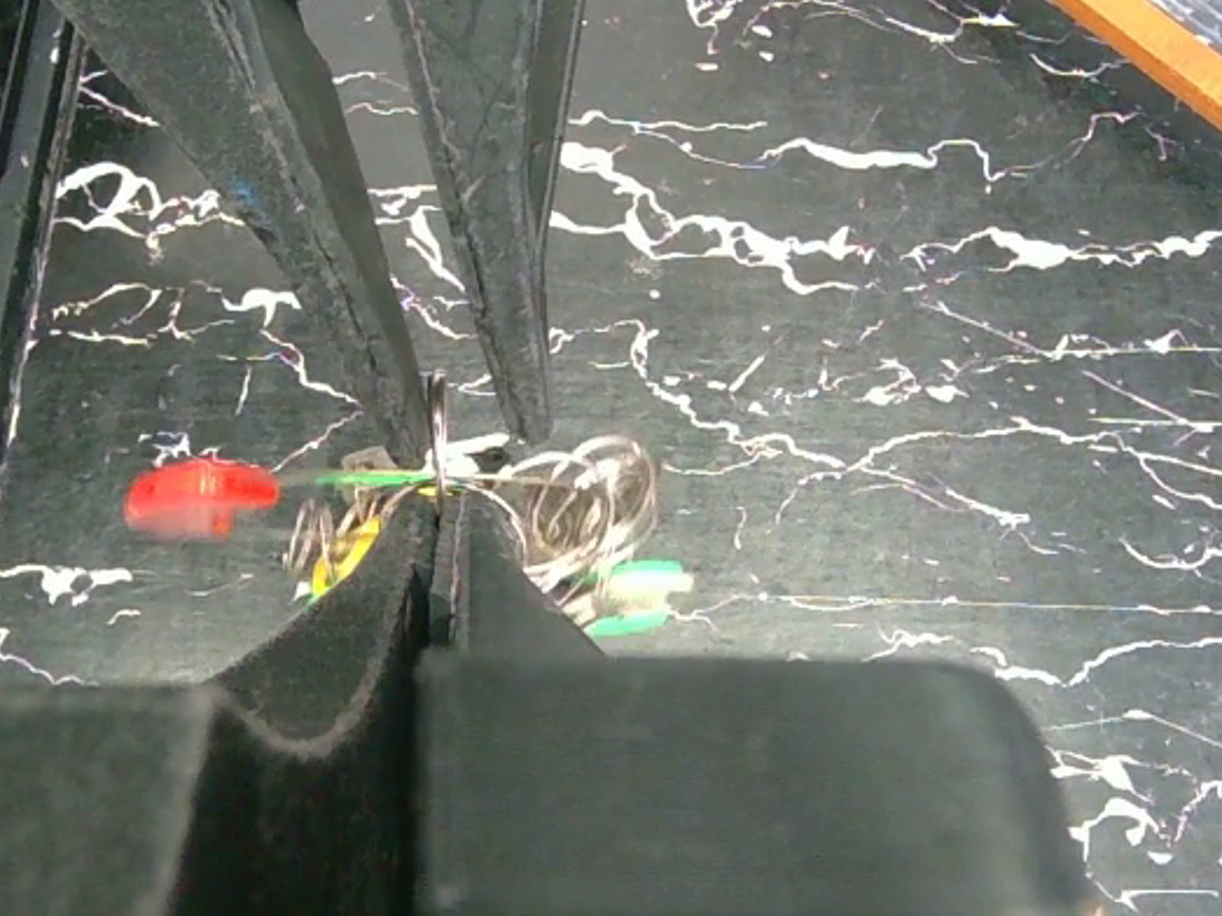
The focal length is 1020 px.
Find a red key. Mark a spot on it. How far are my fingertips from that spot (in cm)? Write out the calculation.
Where the fingertips would meet: pixel (441, 514), depth ≈ 14.9 cm
Red key: pixel (181, 505), depth ≈ 31.4 cm
Ahead = object depth − fingertip depth = 31.4 − 14.9 = 16.5 cm
Right of the fingertips ≈ -8.9 cm
Down from the fingertips ≈ 1.7 cm
Total distance = √(ahead² + right² + down²) = √(16.5² + (-8.9)² + 1.7²) = 18.8 cm
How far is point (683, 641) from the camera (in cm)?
30.6
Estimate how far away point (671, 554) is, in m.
0.315
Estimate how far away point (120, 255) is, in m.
0.343
